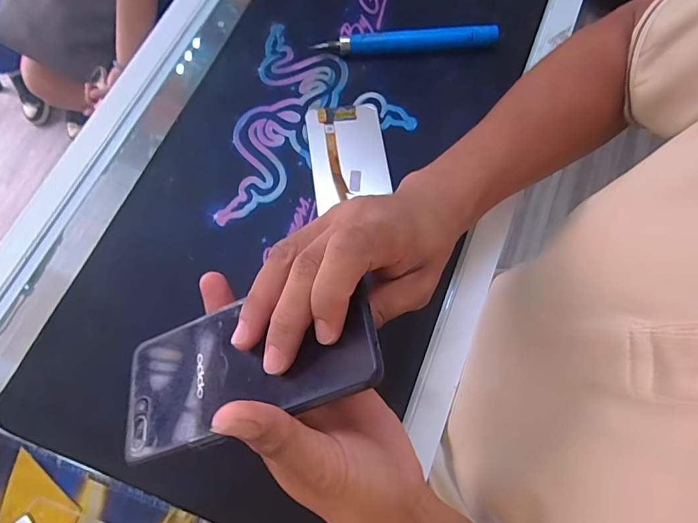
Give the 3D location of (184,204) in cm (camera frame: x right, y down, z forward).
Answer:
(-14.6, -4.9, 39.4)

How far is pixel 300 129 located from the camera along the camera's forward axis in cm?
42.4

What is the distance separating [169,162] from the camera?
41.0cm

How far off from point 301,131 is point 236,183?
0.269 feet

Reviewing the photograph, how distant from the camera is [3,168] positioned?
1.58 metres

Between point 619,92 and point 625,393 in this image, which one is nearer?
point 625,393

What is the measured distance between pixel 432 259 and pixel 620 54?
233 millimetres

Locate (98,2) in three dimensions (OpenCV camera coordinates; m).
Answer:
(-0.568, -0.586, 1.042)

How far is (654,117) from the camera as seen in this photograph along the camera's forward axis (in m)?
0.30

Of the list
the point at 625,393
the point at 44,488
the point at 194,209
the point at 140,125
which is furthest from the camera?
the point at 140,125

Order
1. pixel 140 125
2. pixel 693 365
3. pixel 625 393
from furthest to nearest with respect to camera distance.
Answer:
pixel 140 125 → pixel 625 393 → pixel 693 365

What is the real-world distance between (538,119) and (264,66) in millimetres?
275

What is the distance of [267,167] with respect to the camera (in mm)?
407

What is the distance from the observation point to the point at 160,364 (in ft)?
0.83

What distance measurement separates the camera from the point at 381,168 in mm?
408

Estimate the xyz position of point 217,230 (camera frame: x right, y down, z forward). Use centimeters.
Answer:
(-11.5, -2.6, 38.6)

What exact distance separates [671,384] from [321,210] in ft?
0.95

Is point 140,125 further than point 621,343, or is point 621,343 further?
point 140,125

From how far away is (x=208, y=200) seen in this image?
0.40 metres

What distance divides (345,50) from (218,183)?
7.43 inches

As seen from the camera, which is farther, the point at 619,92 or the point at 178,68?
the point at 178,68

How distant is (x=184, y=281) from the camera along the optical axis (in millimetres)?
372

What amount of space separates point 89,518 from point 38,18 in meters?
1.17
